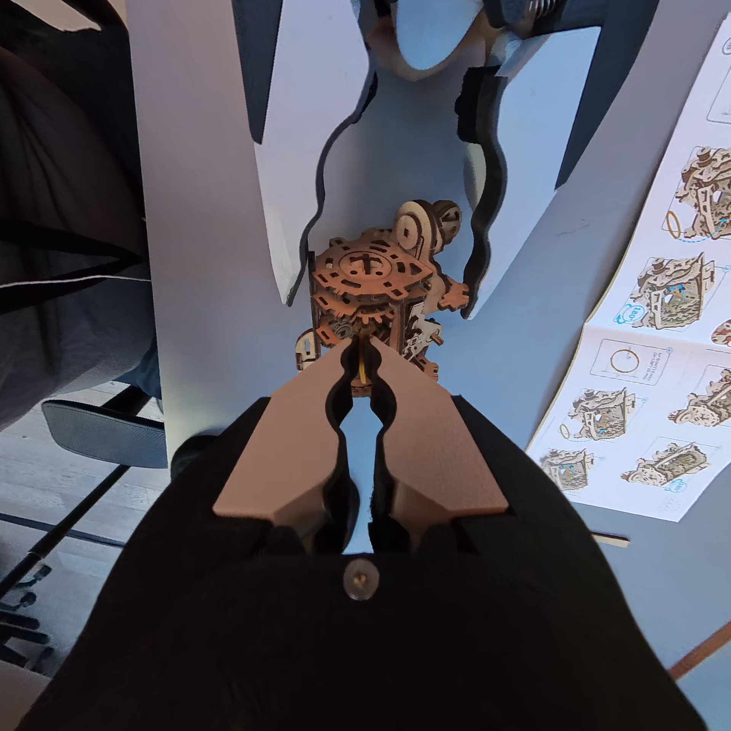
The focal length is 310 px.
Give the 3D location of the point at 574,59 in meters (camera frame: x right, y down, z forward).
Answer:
(0.059, -0.086, 0.086)

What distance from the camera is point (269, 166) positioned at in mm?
100

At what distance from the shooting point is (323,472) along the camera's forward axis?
72 mm

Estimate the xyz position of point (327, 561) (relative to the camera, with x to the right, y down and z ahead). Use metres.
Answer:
(-0.007, 0.034, 0.053)

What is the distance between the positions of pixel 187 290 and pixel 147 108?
10.9 centimetres

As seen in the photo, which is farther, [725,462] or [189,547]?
[725,462]

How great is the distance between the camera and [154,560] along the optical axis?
0.056m

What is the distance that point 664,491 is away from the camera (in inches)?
9.90

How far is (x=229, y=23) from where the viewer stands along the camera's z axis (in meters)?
0.166

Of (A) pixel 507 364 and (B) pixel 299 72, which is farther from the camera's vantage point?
(A) pixel 507 364

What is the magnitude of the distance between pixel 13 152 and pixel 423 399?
341 mm

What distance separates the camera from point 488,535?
6.0 cm

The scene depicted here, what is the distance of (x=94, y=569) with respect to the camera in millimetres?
1747

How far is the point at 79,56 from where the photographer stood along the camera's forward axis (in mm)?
299

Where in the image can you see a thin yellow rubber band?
(362, 369)

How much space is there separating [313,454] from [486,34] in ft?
0.521

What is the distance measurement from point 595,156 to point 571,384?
14.1 centimetres

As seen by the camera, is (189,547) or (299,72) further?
(299,72)
